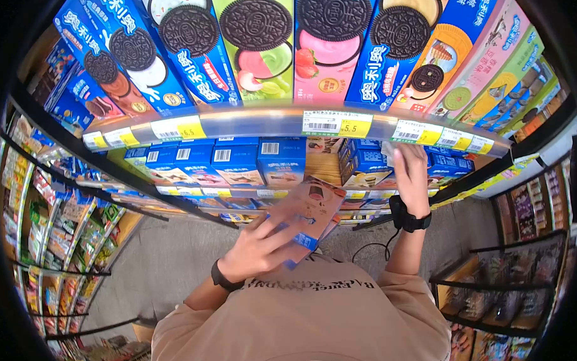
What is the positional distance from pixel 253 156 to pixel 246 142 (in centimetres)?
3.4

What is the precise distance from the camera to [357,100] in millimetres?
181

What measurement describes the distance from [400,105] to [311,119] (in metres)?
0.106

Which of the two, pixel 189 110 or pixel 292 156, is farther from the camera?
pixel 292 156

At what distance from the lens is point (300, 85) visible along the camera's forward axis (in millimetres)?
171

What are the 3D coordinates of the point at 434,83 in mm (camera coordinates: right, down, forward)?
(152, -101, 139)

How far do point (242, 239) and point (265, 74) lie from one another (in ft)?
0.737

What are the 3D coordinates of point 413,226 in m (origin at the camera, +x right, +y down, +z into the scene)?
(0.227, 0.084, 0.292)

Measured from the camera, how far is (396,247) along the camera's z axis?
0.340 metres

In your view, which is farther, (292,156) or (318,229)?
(292,156)

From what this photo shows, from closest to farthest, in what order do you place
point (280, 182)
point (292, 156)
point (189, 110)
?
1. point (189, 110)
2. point (292, 156)
3. point (280, 182)

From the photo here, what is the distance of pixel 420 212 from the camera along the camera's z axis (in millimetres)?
282

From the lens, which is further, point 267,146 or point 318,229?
point 267,146

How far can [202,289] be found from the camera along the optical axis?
28.4 cm

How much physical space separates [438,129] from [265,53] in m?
0.231

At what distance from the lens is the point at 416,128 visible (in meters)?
0.198

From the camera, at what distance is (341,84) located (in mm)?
165

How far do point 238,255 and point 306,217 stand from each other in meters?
0.122

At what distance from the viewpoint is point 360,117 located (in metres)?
0.195

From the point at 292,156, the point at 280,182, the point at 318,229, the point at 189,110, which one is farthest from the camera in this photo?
the point at 280,182

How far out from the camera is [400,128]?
0.201 meters

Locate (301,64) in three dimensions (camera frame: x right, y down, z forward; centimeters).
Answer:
(1.1, -9.9, 14.4)

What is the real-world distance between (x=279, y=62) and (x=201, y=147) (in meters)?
0.267
